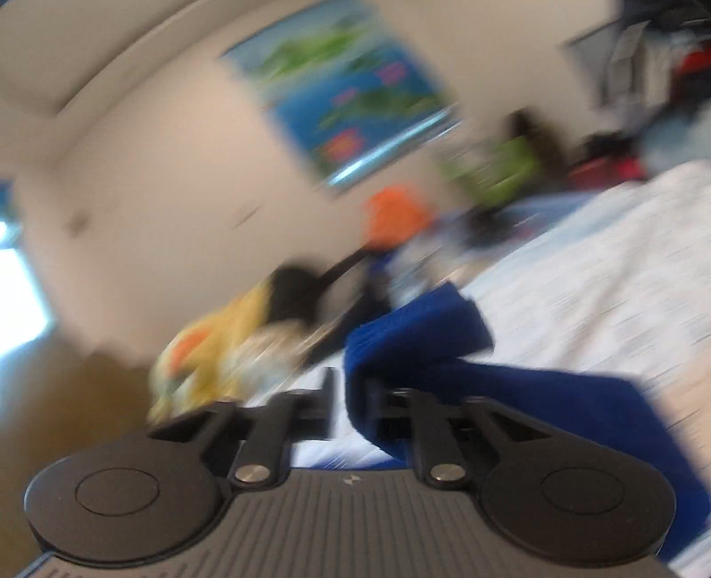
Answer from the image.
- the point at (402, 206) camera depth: 144 cm
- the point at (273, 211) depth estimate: 212 cm
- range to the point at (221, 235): 210 cm
